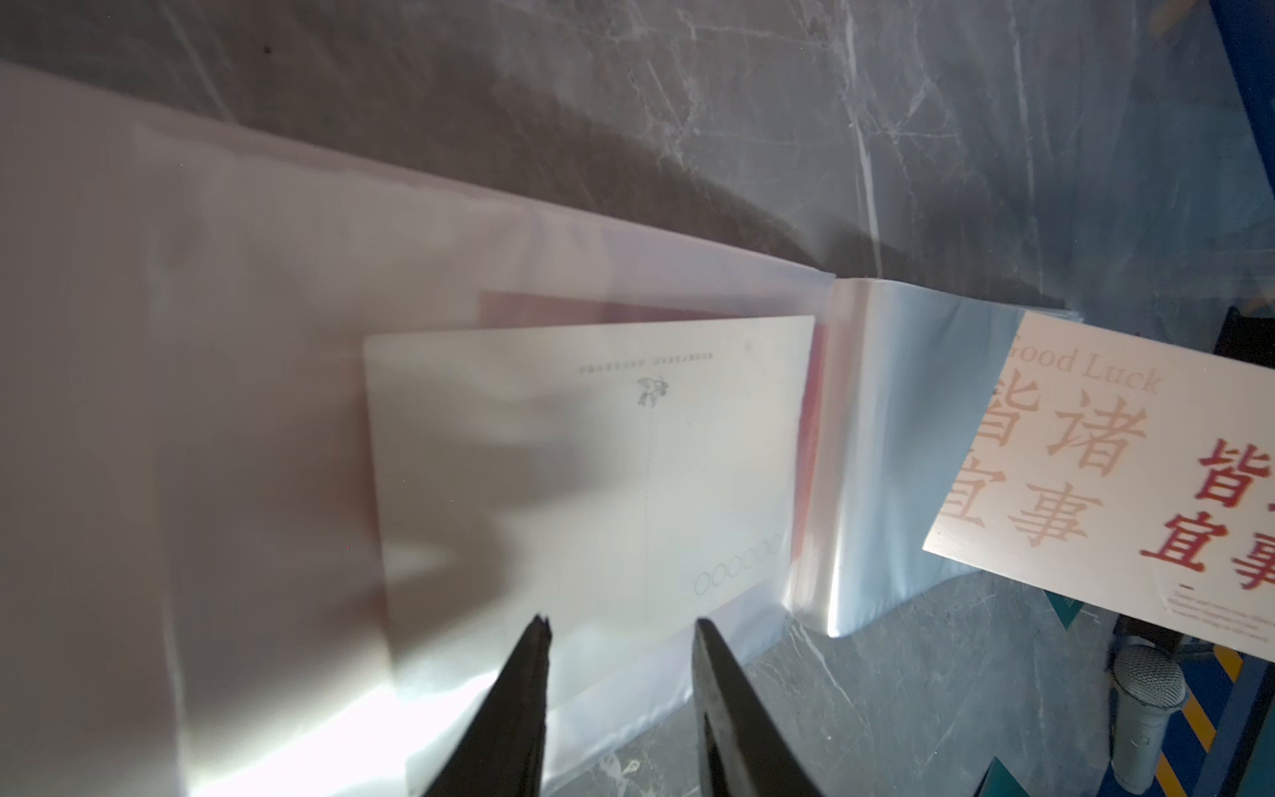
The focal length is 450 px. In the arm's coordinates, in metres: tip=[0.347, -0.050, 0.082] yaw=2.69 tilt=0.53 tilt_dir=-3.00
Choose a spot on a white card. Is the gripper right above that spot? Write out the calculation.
White card: at (1113, 496)
Spot straight below the gripper: (575, 569)
Gap right in the picture ≈ 0.179 m
Gap up in the picture ≈ 0.005 m
Picture right, in the arm's axes = (cos(yaw), sin(yaw)) = (cos(2.69), sin(2.69)) = (-0.900, 0.436)
Picture up, in the arm's axes = (-sin(yaw), cos(yaw)) = (-0.436, -0.900)
Move = gap right × picture right + gap up × picture up = 0.179 × (-0.900, 0.436) + 0.005 × (-0.436, -0.900) = (-0.163, 0.074) m
New position = tip + move = (0.347, -0.050) + (-0.163, 0.074) = (0.184, 0.024) m
Distance to move = √((-0.163)² + 0.074²) = 0.179 m
Lined up (within 0.02 m)? 0.179 ≥ 0.02, so no
